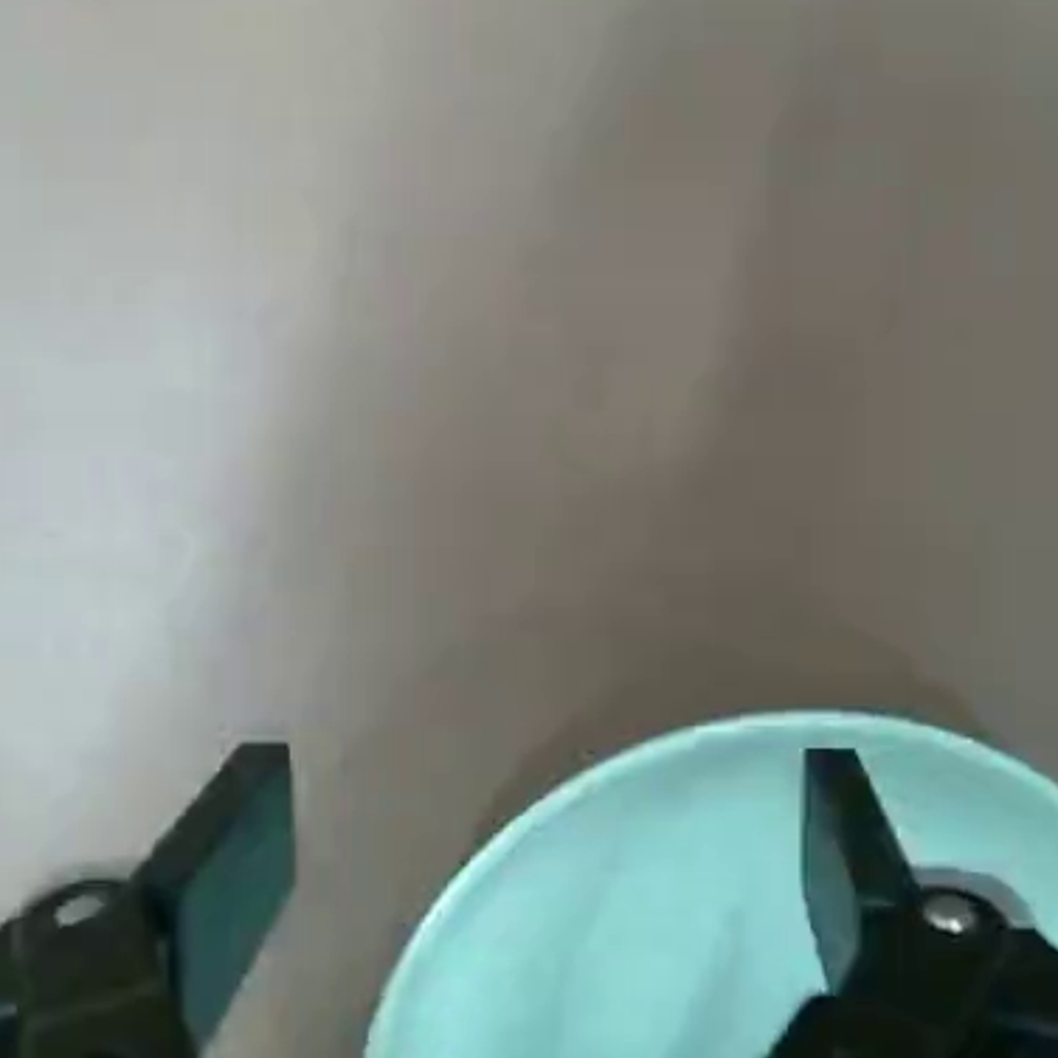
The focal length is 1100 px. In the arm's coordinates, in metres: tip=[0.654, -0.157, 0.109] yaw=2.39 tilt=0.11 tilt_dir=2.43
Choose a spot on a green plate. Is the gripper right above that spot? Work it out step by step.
Green plate: at (634, 932)
Spot straight below the gripper: (533, 579)
Gap right in the image: about 0.023 m
Gap up in the image: about -0.091 m
Image right, in the arm's axes = (cos(yaw), sin(yaw)) = (cos(2.39), sin(2.39)) = (-0.731, 0.683)
Image up, in the arm's axes = (-sin(yaw), cos(yaw)) = (-0.683, -0.731)
Move = gap right * image right + gap up * image up = 0.023 * (-0.731, 0.683) + (-0.091) * (-0.683, -0.731) = (0.045, 0.082) m
Target = tip + move = (0.654, -0.157) + (0.045, 0.082) = (0.699, -0.075) m
Length of the move = sqrt(0.045^2 + 0.082^2) = 0.094 m
Lined up (within 0.02 m)? 0.094 >= 0.02, so no
